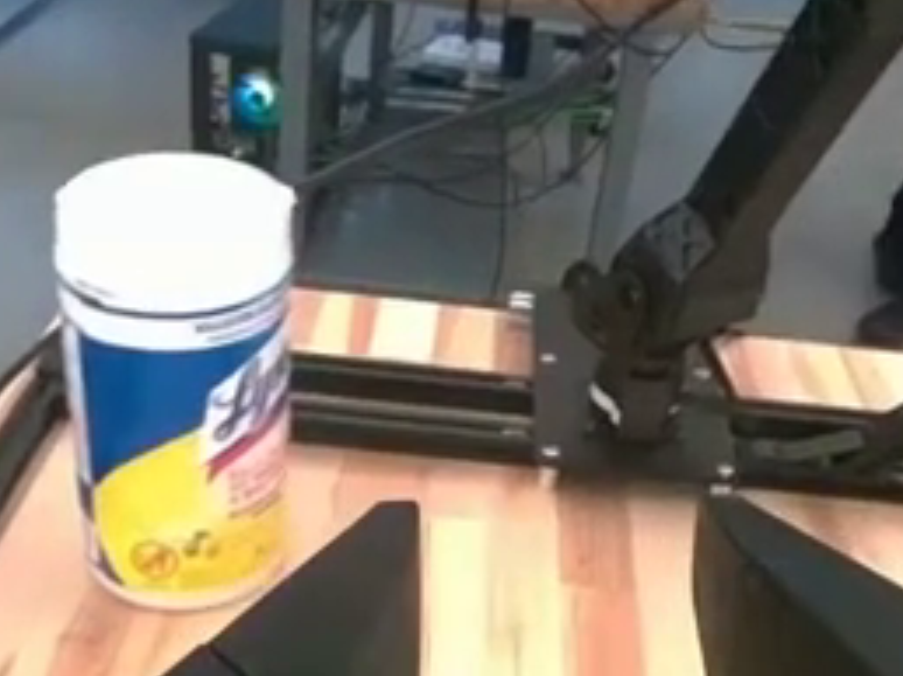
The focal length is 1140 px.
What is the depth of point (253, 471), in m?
0.558
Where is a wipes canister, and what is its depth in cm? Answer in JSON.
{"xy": [173, 236], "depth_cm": 49.1}
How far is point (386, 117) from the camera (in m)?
2.994
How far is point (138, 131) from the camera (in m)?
3.224
